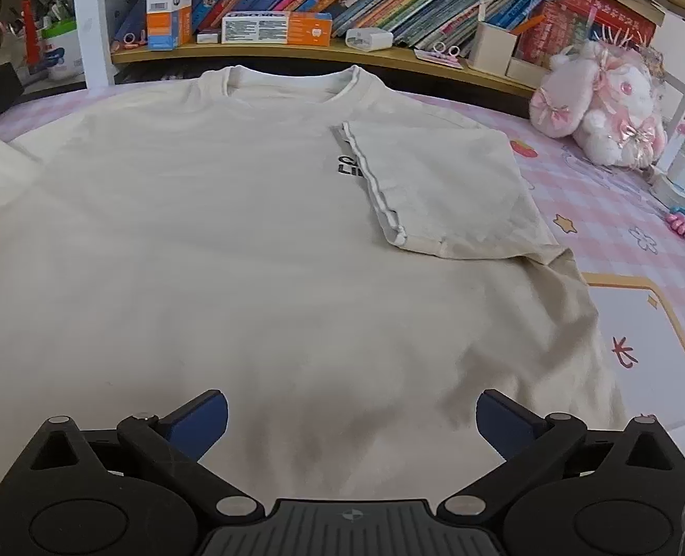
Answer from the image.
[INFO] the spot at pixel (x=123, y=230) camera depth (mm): 238
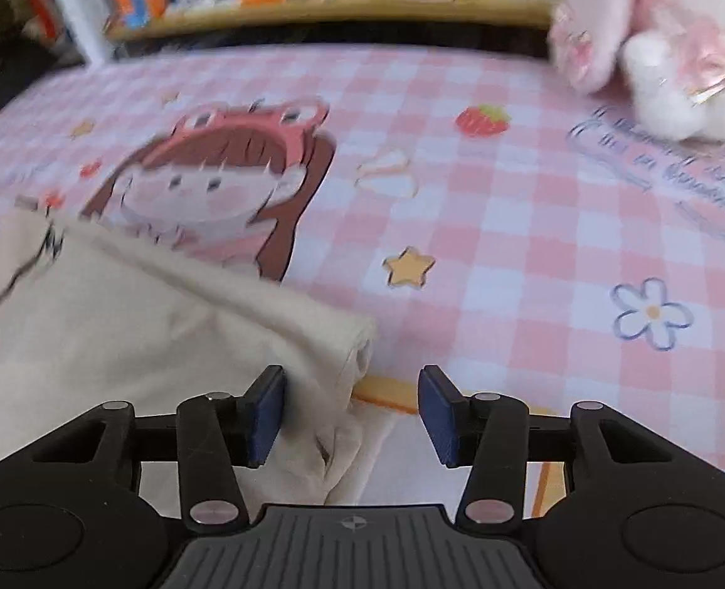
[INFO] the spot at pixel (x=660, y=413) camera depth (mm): 169
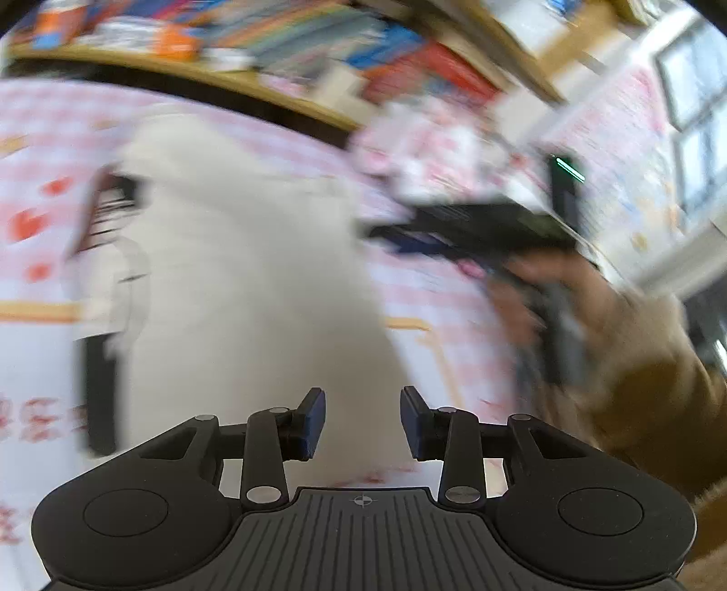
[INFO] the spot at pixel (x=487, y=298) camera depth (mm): 518
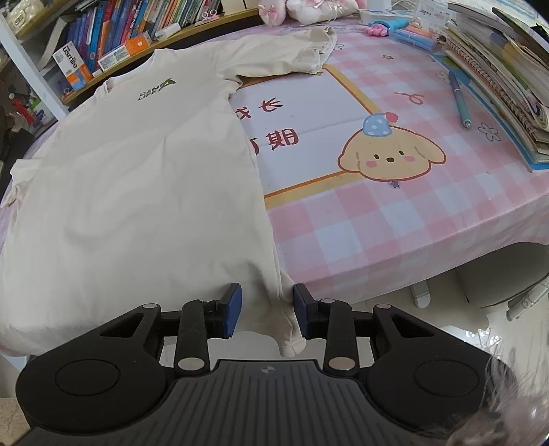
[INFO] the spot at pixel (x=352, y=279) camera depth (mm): 164
